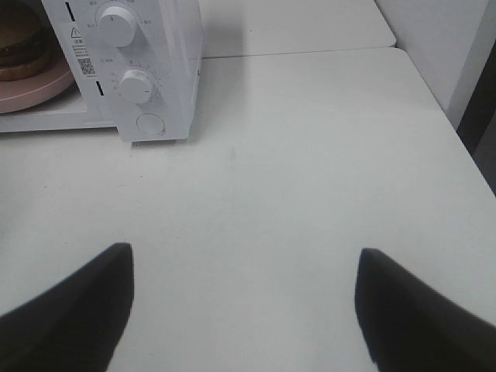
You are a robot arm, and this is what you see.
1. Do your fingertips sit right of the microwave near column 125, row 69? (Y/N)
Y
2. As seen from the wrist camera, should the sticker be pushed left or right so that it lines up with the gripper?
right
